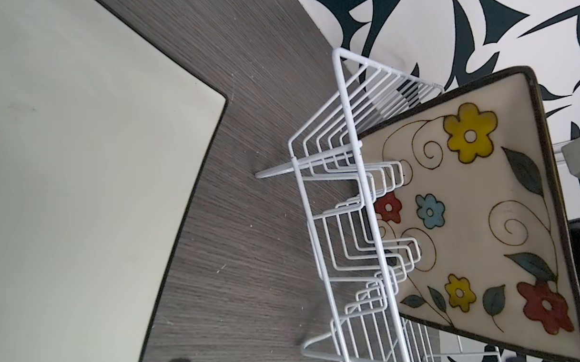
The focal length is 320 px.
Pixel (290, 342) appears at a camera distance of 0.28m.
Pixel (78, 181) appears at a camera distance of 0.19m.
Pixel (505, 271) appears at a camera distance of 0.24m.
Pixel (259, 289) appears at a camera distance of 0.26m.
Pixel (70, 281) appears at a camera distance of 0.17m.
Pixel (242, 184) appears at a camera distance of 0.27m.
